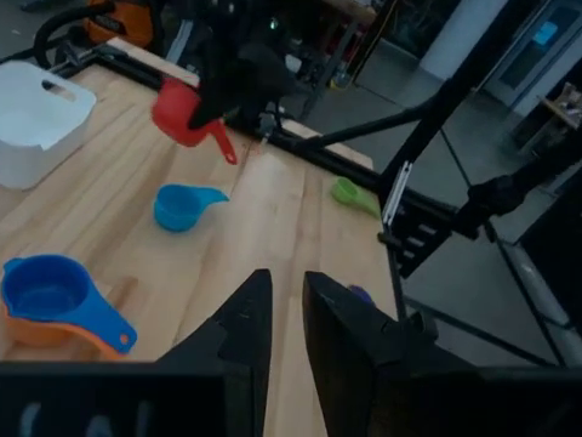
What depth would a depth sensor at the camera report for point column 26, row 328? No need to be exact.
About 35cm
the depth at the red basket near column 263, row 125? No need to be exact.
Not in this picture
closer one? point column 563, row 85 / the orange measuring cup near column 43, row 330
The orange measuring cup near column 43, row 330
